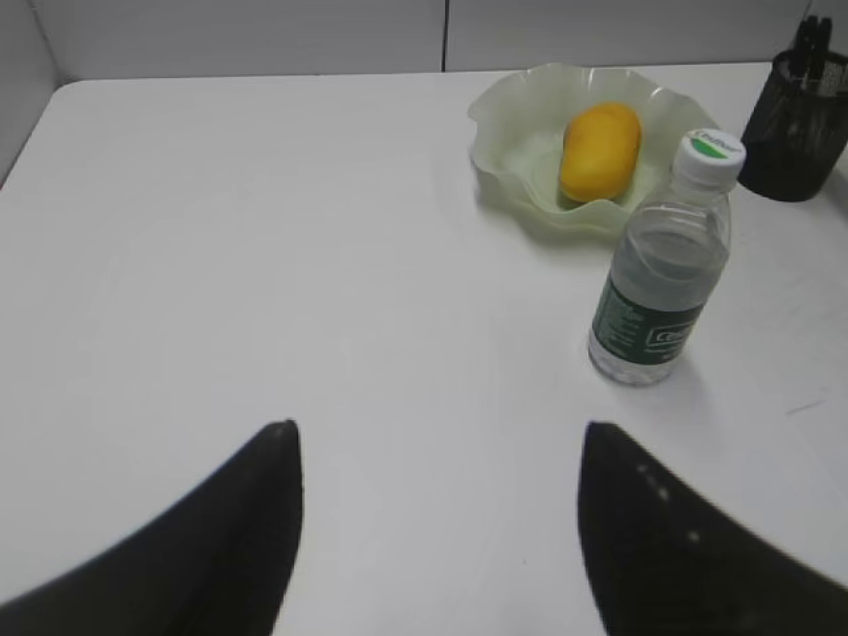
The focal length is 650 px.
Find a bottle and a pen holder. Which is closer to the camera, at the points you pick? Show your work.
Bottle: pixel (663, 278), depth ≈ 35.8 cm
Pen holder: pixel (795, 111), depth ≈ 51.9 cm
Depths: 35.8 < 51.9
Closer to the camera: bottle
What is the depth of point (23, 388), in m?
0.415
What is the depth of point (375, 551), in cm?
35.0
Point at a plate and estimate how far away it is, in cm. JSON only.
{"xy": [510, 119], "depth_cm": 59.1}
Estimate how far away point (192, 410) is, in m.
0.408
